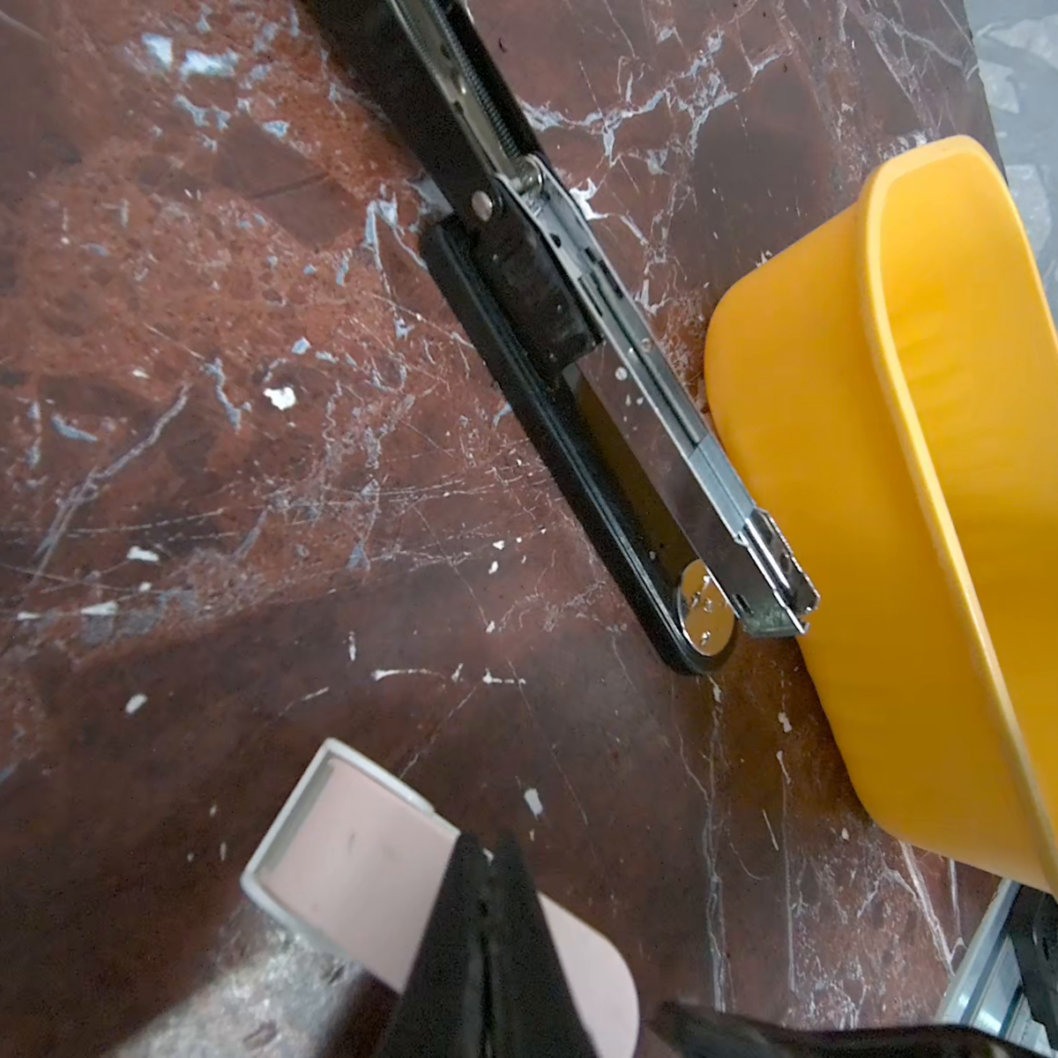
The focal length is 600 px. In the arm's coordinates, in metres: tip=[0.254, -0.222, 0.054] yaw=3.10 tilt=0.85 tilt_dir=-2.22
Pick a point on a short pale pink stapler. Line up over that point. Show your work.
Short pale pink stapler: pixel (358, 844)
Spot straight below the gripper: (441, 847)
Offset right in the picture ≈ -0.013 m
Offset up in the picture ≈ 0.001 m
Picture right, in the arm's axes = (cos(yaw), sin(yaw)) = (cos(3.10), sin(3.10)) = (-0.999, 0.042)
Picture up, in the arm's axes = (-sin(yaw), cos(yaw)) = (-0.042, -0.999)
Move = offset right · picture right + offset up · picture up = -0.013 · (-0.999, 0.042) + 0.001 · (-0.042, -0.999) = (0.013, -0.002) m
Target = tip + move = (0.254, -0.222) + (0.013, -0.002) = (0.267, -0.224) m
Length of the move = √(0.013² + (-0.002)²) = 0.013 m
Lined up before moving (within 0.02 m)? 0.013 < 0.02, so yes
